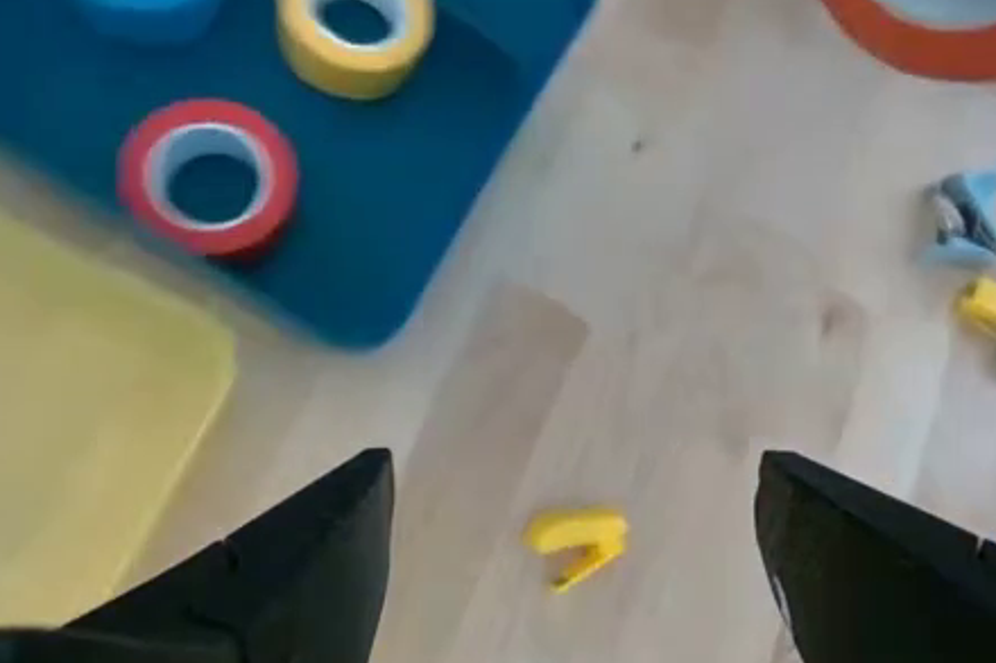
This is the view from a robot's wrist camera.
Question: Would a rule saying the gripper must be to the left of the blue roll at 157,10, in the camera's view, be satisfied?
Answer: no

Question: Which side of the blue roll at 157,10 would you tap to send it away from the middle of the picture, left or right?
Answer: right

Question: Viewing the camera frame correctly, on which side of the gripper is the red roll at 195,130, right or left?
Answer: left

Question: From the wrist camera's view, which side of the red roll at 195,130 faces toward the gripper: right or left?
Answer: right

